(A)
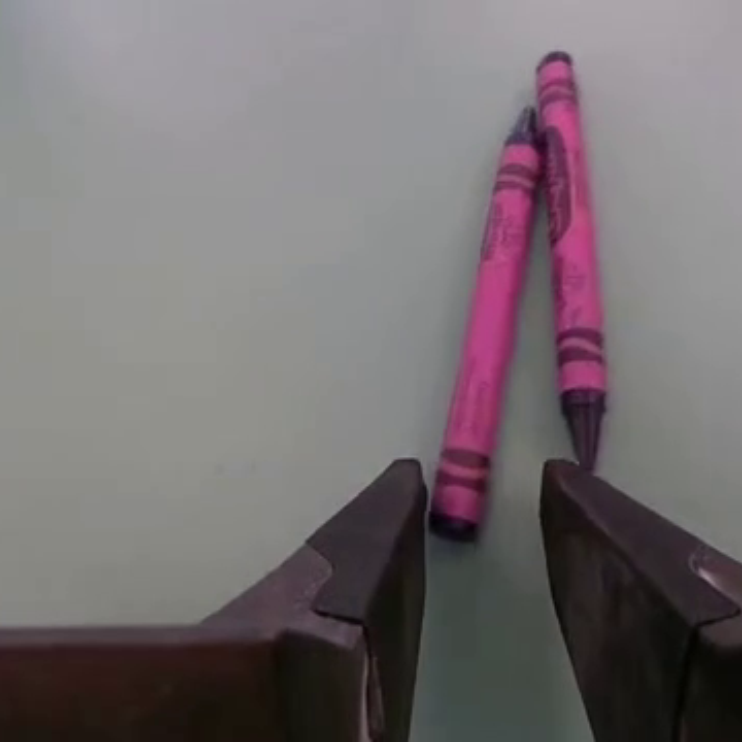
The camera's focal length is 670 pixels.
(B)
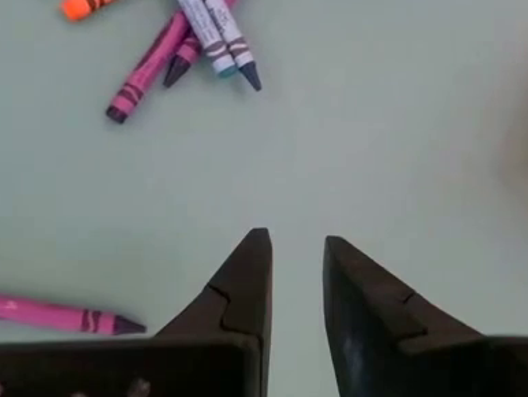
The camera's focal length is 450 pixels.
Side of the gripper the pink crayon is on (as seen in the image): left
